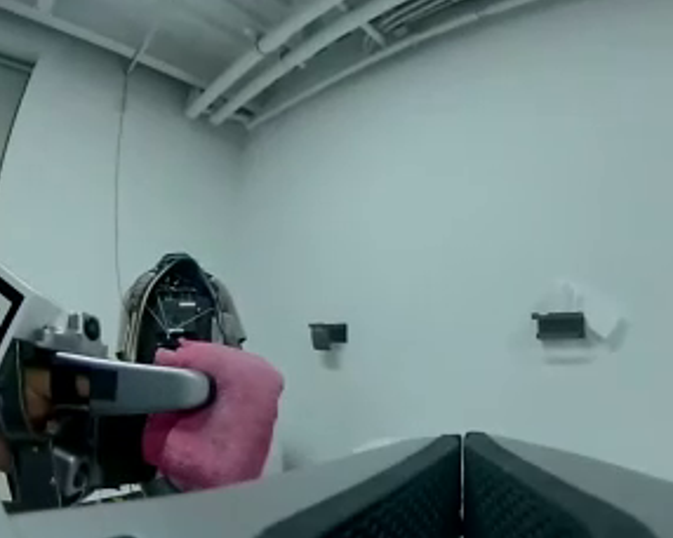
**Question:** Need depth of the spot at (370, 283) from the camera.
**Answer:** 164 cm.

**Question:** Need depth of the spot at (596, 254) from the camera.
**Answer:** 92 cm.

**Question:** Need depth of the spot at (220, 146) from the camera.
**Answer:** 260 cm.

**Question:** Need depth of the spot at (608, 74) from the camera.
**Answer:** 90 cm.

